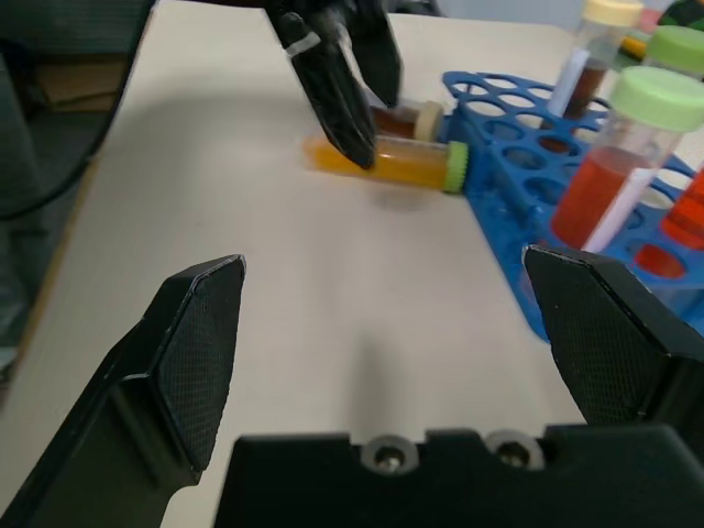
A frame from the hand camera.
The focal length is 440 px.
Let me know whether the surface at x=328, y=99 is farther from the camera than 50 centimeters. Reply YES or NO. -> NO
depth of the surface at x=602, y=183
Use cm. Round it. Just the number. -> 18
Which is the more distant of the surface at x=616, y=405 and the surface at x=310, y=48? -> surface at x=310, y=48
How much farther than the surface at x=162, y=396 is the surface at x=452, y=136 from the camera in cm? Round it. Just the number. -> 26
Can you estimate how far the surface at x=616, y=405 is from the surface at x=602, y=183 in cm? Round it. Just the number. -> 14
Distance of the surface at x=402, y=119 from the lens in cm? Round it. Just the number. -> 33
